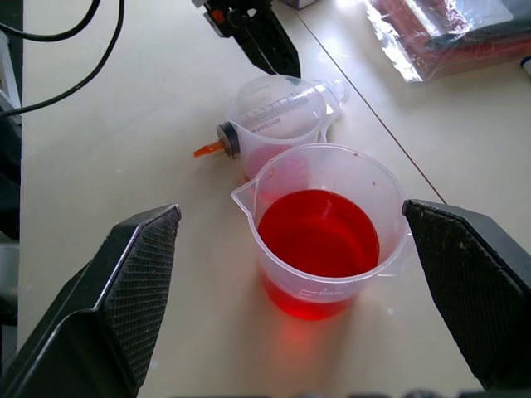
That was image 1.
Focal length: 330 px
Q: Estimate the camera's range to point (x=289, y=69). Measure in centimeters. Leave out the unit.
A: 31.6
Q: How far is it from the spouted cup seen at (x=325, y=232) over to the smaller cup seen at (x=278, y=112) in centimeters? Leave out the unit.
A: 11.1
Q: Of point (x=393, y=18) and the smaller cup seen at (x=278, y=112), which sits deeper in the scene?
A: point (x=393, y=18)
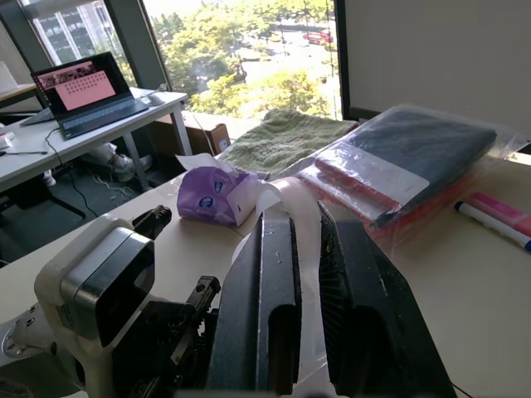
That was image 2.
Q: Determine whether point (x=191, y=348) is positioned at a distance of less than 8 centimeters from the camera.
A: No
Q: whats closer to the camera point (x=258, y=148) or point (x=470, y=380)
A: point (x=470, y=380)
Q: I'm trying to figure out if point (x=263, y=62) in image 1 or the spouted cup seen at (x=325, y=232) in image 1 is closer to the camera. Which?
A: spouted cup seen at (x=325, y=232) in image 1
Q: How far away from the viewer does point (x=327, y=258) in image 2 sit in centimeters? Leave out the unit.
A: 7.7
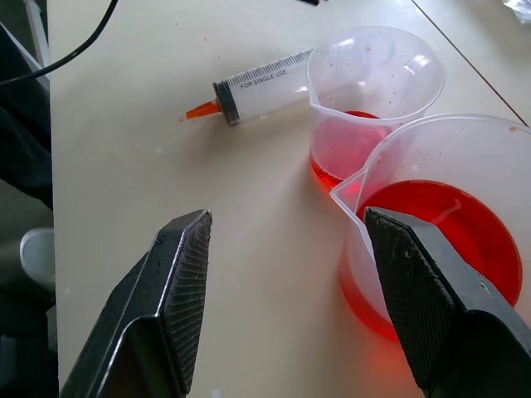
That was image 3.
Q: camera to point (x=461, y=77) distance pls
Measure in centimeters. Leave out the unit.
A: 29.4
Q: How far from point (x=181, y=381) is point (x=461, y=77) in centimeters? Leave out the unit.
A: 33.4
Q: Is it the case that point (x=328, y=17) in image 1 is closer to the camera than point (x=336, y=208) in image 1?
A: No
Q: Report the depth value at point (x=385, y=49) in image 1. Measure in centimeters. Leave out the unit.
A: 41.1
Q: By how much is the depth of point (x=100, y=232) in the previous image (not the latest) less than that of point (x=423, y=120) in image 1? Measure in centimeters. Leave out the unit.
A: 23.1
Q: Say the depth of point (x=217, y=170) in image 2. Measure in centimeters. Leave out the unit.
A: 51.3
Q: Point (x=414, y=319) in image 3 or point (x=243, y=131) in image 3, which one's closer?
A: point (x=414, y=319) in image 3
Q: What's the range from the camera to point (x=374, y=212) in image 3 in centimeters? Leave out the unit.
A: 9.9
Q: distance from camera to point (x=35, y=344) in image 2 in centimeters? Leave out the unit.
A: 18.1
